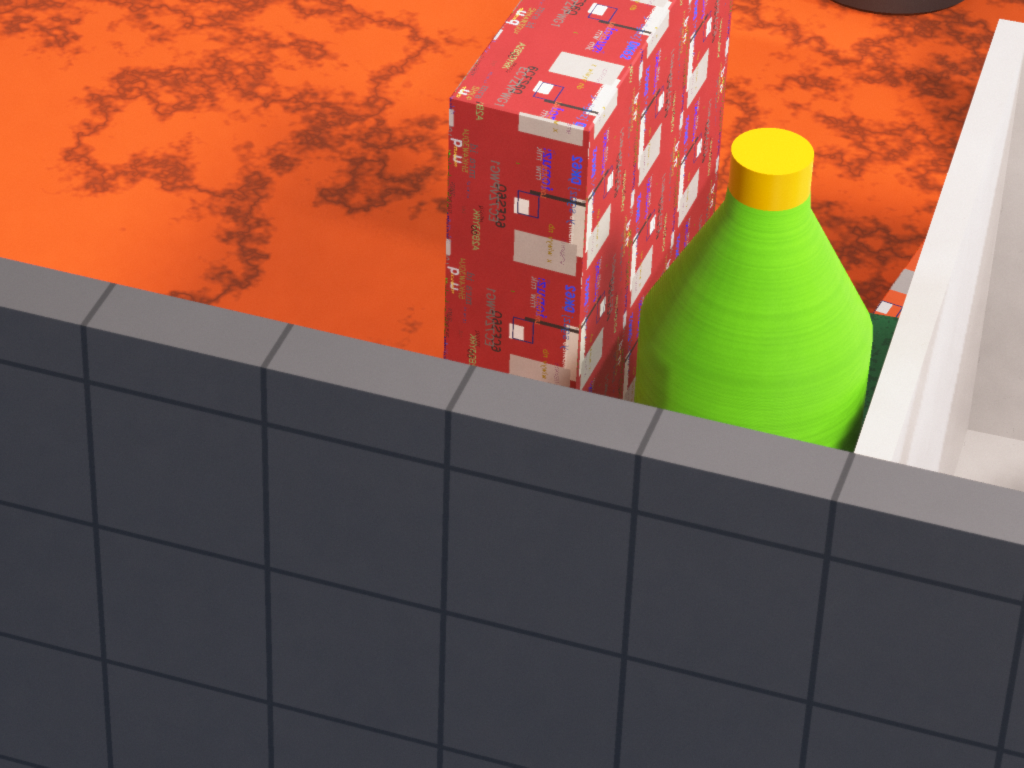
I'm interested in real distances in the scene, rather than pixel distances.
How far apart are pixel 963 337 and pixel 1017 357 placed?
114 mm

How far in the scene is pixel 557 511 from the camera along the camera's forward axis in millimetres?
865

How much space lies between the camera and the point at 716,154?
145.2cm

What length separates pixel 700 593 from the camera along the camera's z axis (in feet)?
2.842

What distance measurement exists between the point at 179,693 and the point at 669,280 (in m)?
0.351

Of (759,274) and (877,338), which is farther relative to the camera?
(877,338)

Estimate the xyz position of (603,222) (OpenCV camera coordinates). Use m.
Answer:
(0.036, -0.063, 1.296)

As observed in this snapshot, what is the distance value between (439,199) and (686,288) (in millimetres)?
502

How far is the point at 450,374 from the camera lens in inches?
34.19

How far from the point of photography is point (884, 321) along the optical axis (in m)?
1.577

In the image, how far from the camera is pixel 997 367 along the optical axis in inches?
60.93

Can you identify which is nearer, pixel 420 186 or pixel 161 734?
pixel 161 734

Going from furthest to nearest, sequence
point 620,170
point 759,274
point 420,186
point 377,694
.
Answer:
point 420,186, point 620,170, point 759,274, point 377,694

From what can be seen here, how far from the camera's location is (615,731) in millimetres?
906

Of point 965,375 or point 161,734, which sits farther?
point 965,375

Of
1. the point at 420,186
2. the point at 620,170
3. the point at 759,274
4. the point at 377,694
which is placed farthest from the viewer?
the point at 420,186

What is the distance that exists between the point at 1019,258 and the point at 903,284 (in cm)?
12.3

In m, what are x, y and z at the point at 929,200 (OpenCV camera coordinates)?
(0.217, -0.095, 1.730)

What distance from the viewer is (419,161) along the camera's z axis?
5.721 feet

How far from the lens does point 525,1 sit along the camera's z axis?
4.305 feet

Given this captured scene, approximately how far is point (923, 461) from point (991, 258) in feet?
0.576

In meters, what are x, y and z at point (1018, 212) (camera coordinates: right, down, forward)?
(0.227, -0.077, 1.493)

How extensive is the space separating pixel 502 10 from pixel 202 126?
200mm
